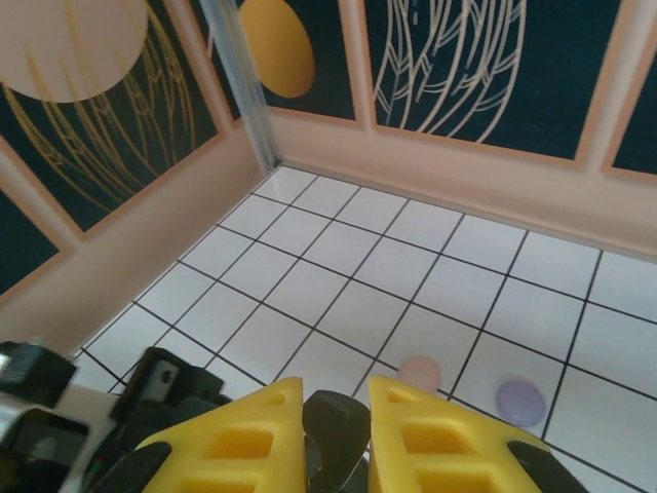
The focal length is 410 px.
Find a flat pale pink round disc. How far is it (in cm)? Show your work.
Position in the image: (419, 372)
Edges: (401, 364), (439, 379)
Size in the image = √((439 - 401)² + (379 - 364)²) = 41 px
Real size ≈ 4.7 cm
Depth = focal length · real size / size in the image = 410 · 4.7 / 41 = 47.0 cm
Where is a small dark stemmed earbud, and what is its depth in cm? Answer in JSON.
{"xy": [334, 442], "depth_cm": 9.3}
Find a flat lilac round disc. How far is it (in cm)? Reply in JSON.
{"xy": [518, 401], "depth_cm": 44.7}
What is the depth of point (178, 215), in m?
0.768
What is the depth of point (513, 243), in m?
0.605
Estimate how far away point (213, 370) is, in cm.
55.1
